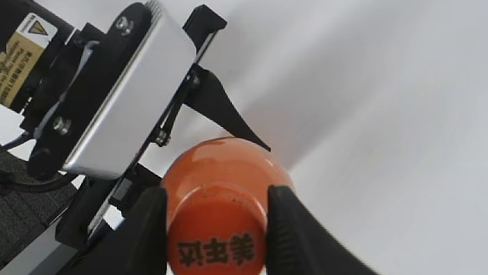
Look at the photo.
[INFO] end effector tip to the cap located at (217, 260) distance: 12 mm
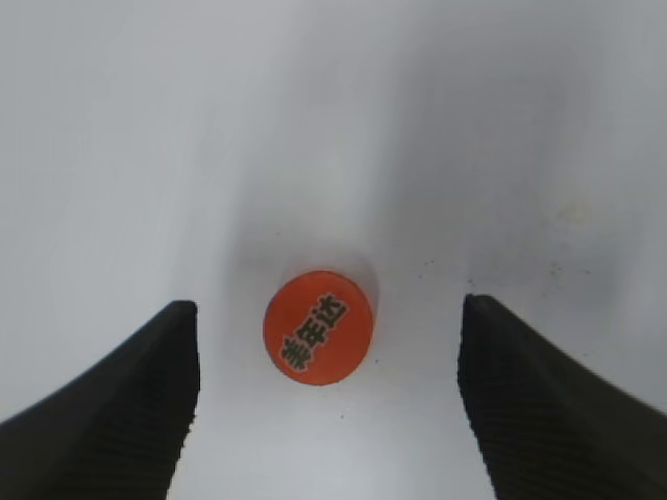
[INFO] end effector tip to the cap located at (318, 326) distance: 19 mm
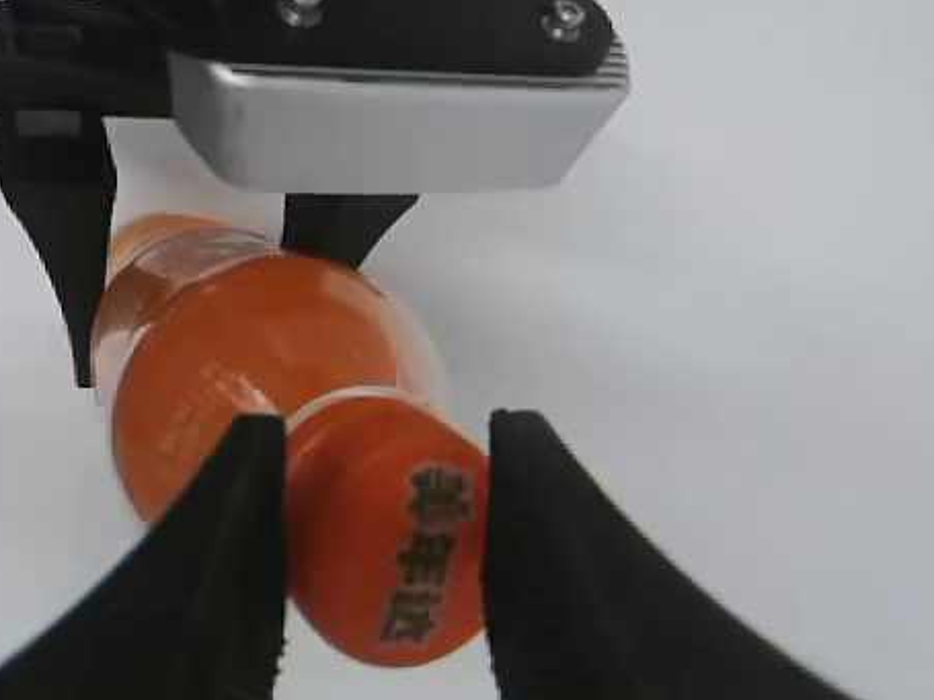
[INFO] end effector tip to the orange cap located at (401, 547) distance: 10 mm
